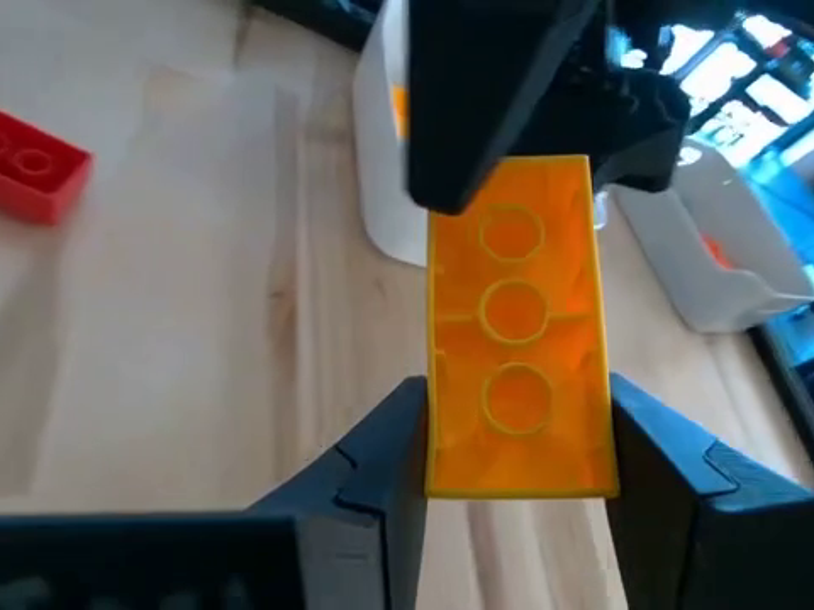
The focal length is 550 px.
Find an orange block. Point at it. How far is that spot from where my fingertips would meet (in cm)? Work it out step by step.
Where the fingertips would meet: pixel (507, 400), depth ≈ 10.9 cm
Orange block: pixel (521, 438), depth ≈ 9.1 cm
Ahead = object depth - fingertip depth = 9.1 - 10.9 = -1.8 cm
Right of the fingertips ≈ 0.0 cm
Down from the fingertips ≈ 0.3 cm
Distance = √(ahead² + right² + down²) = √((-1.8)² + 0.0² + 0.3²) = 1.8 cm
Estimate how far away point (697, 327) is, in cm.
51.5
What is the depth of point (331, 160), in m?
0.356
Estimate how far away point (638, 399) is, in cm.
9.3
